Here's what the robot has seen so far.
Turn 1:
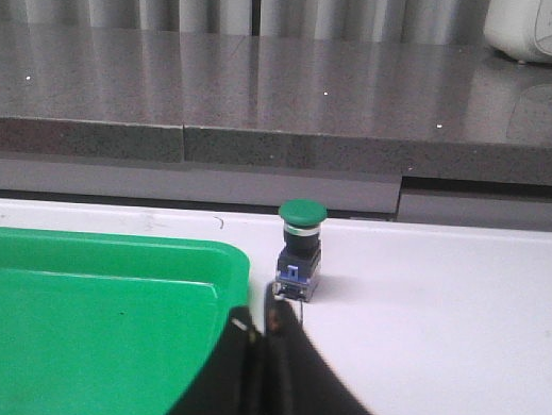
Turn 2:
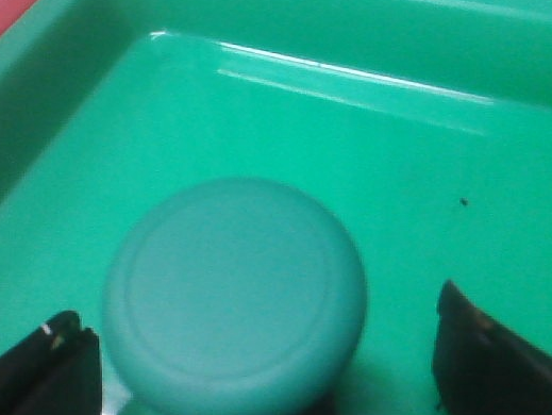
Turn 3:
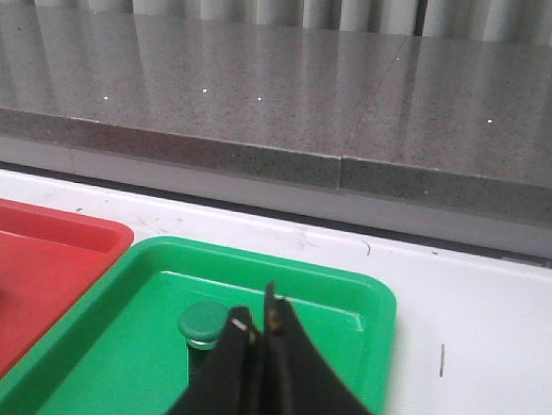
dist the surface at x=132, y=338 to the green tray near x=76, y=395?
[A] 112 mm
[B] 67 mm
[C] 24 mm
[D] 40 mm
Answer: [B]
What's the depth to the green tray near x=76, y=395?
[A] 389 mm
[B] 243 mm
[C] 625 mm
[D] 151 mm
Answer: [A]
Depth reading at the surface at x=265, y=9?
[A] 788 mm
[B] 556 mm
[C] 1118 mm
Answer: [C]
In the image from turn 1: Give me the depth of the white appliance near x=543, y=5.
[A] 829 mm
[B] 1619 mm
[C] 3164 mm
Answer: [A]
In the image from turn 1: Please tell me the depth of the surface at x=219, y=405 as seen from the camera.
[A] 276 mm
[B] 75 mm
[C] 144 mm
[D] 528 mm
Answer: [B]
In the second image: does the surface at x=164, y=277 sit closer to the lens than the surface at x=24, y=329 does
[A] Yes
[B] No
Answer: [A]
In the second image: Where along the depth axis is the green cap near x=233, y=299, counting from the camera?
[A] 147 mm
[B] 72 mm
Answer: [B]
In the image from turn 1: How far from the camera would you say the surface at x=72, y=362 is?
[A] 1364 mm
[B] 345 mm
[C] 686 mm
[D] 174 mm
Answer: [B]
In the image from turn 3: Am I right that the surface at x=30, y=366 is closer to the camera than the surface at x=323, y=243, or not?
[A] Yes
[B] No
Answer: [A]
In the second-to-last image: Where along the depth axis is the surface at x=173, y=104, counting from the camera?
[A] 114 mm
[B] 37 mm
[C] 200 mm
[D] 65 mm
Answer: [C]
